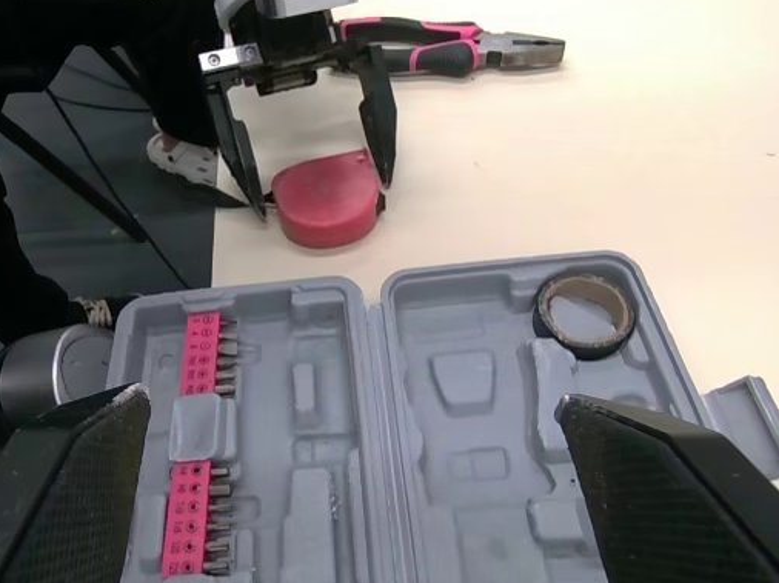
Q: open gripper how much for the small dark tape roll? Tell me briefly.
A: The physical width of the small dark tape roll comes out to 4.2 centimetres.
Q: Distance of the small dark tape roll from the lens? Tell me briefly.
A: Measured from the camera, the small dark tape roll is 27.8 centimetres away.
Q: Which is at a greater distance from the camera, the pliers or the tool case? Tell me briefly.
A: Depth comparison of the pliers and the tool case: the farther is the pliers.
